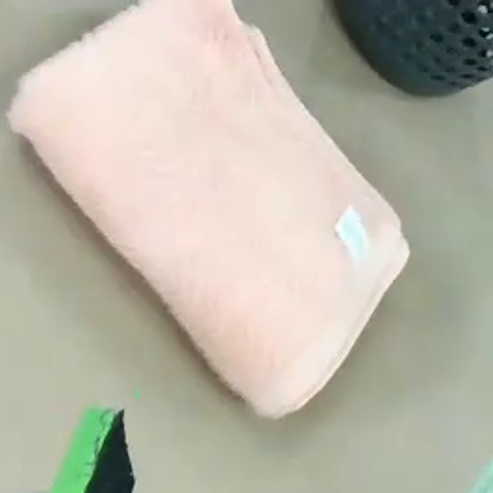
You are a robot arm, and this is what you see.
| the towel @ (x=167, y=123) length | 263 millimeters. |
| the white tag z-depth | 460 millimeters. |
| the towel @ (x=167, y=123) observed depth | 394 millimeters. |
